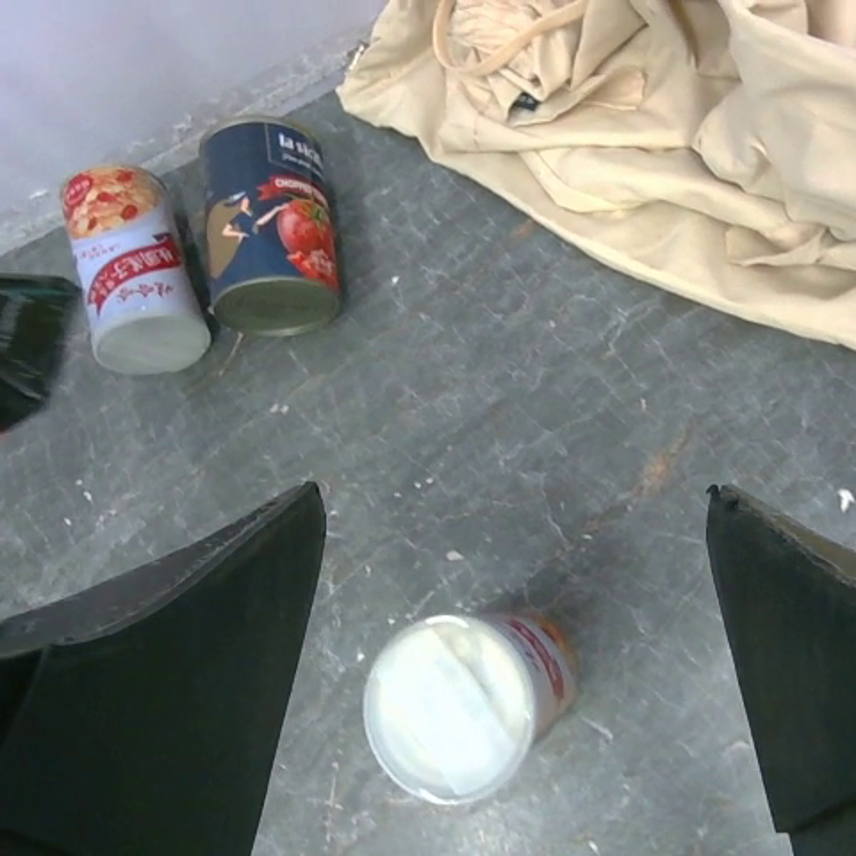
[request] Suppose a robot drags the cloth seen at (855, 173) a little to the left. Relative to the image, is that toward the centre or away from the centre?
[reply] Toward the centre.
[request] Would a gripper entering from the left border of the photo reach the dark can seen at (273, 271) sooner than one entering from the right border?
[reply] Yes.
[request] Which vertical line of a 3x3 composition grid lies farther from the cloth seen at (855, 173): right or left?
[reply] Left.
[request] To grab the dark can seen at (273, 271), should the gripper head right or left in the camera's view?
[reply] Left.
